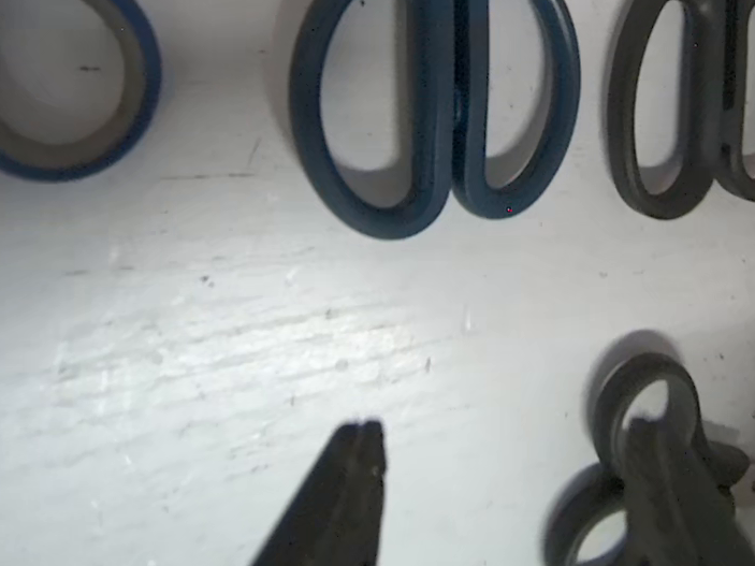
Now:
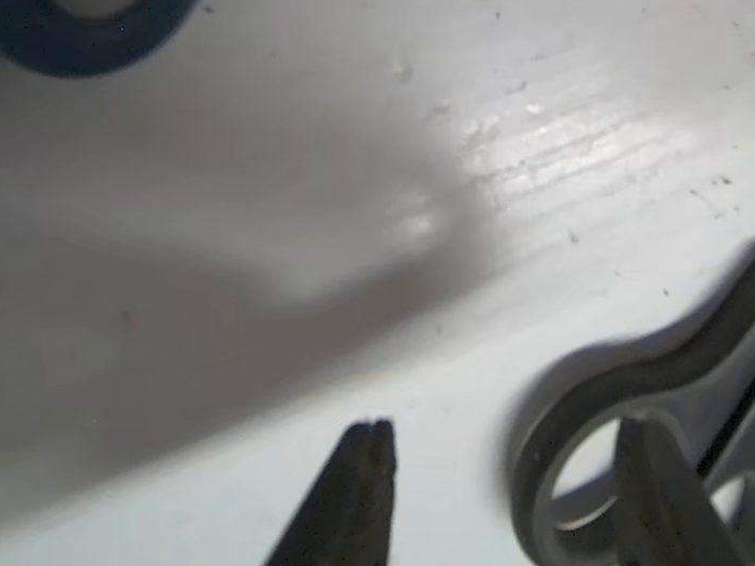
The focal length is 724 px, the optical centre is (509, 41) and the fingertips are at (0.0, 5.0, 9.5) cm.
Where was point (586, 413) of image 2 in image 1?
[593, 509]
